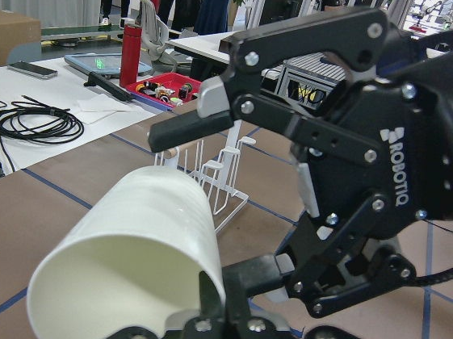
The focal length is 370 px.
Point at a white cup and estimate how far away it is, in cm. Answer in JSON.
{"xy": [127, 265], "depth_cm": 18.5}
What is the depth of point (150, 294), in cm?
18.3
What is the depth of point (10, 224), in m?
0.58
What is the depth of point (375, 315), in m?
0.57
